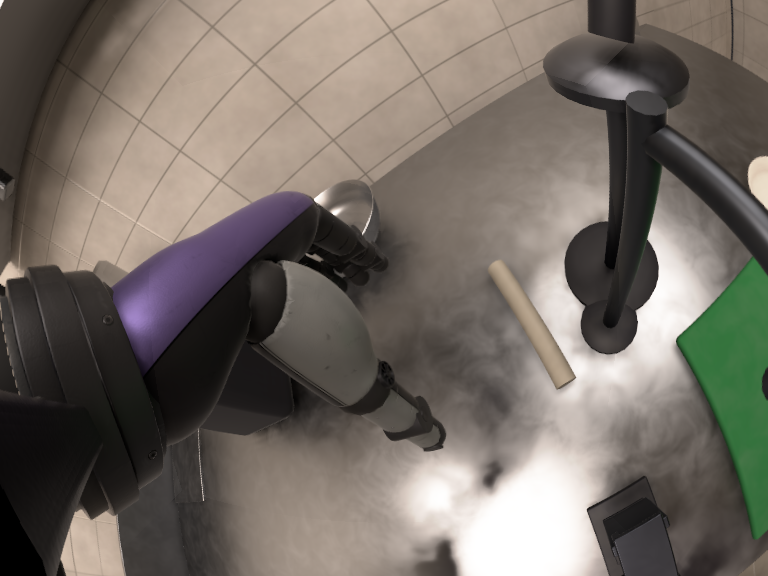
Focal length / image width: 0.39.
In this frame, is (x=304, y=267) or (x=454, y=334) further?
(x=454, y=334)

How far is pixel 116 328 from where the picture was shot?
61 millimetres

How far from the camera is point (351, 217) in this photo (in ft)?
2.492

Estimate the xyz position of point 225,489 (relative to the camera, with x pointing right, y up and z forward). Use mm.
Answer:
(-449, -571, 629)

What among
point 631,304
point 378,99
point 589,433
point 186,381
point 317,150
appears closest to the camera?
point 186,381

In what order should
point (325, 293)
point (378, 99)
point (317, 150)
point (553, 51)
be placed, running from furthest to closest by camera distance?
point (317, 150) → point (378, 99) → point (553, 51) → point (325, 293)

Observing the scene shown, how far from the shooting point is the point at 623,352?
1.027 feet

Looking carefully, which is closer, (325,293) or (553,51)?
(325,293)

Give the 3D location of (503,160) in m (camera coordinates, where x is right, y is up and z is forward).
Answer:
(0.259, 0.276, 0.572)

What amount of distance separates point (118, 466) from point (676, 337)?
1.725 ft

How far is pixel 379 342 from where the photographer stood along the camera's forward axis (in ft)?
1.836

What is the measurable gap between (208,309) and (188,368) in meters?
0.022

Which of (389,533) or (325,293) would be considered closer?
(325,293)

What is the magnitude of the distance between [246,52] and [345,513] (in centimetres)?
98.6

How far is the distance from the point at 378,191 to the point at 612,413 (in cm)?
71.1

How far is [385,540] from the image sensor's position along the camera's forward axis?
0.373 metres

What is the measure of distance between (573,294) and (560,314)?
0.038 meters

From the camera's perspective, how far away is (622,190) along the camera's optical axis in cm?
22.3

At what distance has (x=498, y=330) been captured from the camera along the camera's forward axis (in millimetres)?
440

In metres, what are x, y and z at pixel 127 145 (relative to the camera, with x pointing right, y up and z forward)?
(-0.683, 0.380, 0.522)

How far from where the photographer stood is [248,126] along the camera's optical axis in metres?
0.631

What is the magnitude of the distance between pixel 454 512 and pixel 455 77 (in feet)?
3.181

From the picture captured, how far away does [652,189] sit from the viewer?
0.120 metres
